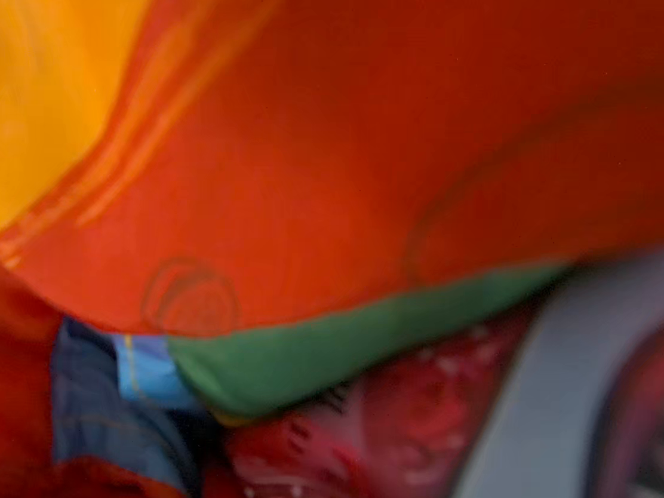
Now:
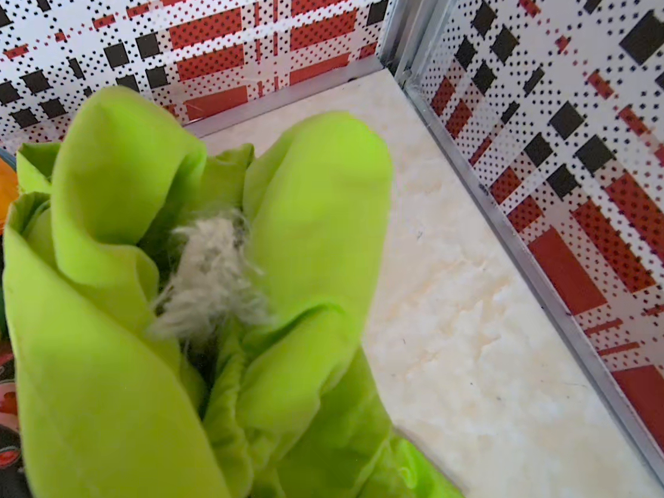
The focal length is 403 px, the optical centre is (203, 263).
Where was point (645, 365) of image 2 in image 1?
out of view
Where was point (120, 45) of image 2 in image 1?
out of view
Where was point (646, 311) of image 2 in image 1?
out of view
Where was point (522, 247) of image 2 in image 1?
out of view
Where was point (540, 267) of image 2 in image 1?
out of view
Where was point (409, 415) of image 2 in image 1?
out of view
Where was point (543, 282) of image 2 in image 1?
out of view
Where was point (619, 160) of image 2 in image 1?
out of view
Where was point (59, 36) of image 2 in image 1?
out of view
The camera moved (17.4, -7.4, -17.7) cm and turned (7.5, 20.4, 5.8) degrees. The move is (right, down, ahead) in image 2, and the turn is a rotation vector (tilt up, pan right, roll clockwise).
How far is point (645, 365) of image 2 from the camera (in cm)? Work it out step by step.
In image 1: out of view, so can't triangulate
Depth by eye ≈ 30.1 cm
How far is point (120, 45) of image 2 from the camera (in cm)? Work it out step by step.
In image 1: out of view, so can't triangulate
Depth by eye ≈ 36.5 cm
